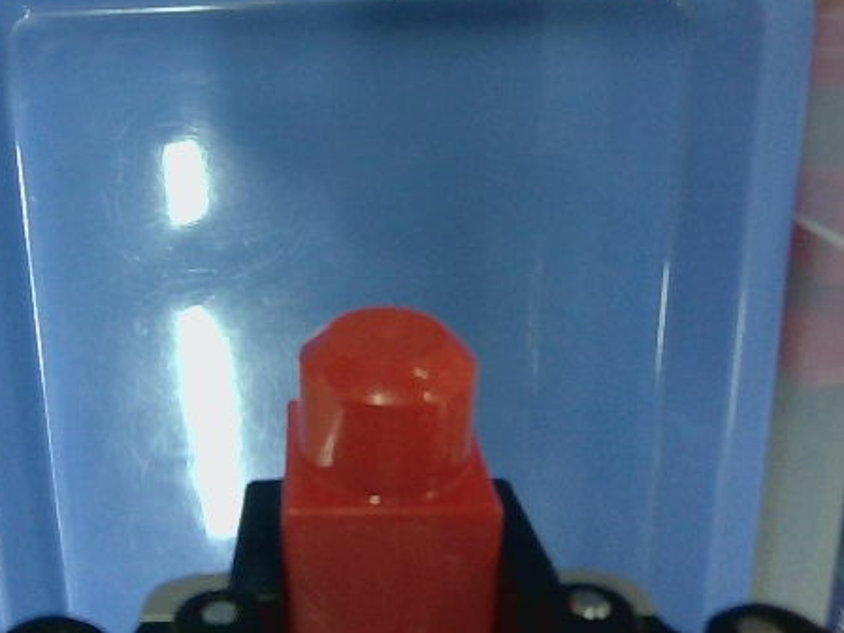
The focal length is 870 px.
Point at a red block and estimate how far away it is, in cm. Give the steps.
Pixel: (390, 519)
Endpoints: (283, 488), (492, 488)
Size in pixels = 492 − 283 = 209 px
Real size ≈ 3.1 cm
Depth = focal length × real size / size in pixels = 870 × 3.1 / 209 = 12.9 cm
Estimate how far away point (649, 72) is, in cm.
28.0
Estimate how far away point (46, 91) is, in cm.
27.9
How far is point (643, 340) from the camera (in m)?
0.303
